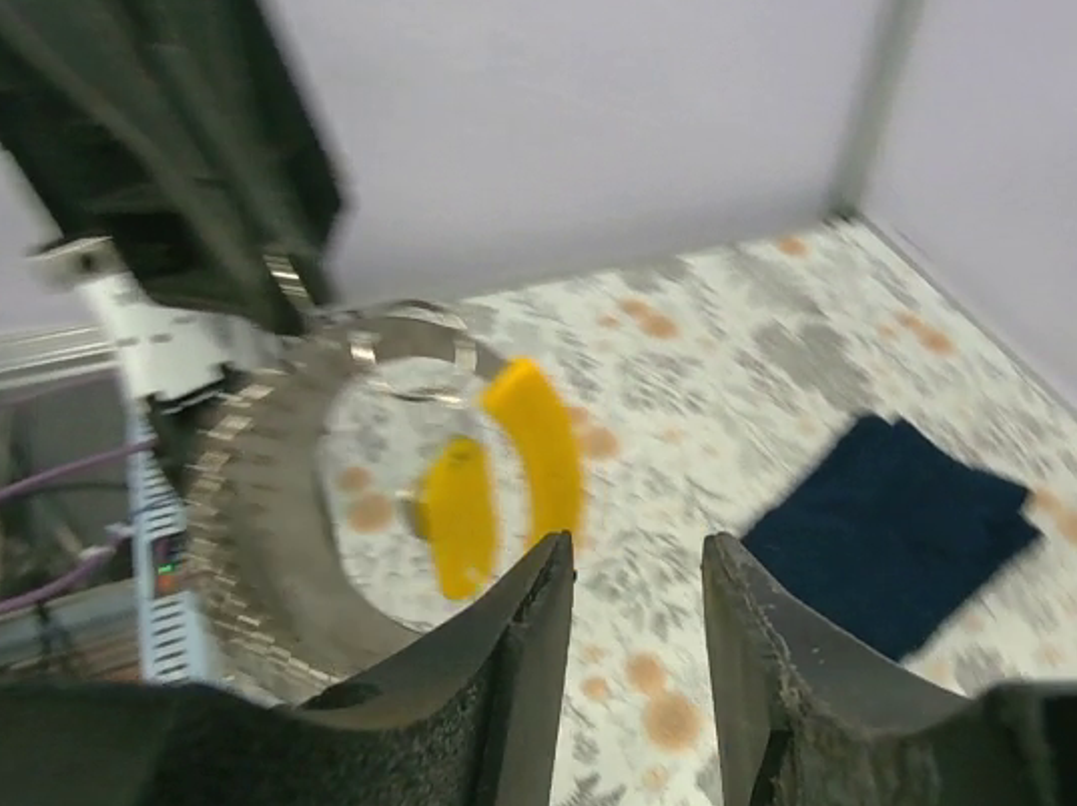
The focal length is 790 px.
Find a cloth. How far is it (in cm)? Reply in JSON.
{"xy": [891, 530], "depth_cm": 62.0}
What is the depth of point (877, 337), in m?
0.847
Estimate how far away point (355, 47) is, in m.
0.683
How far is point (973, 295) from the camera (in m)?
0.905
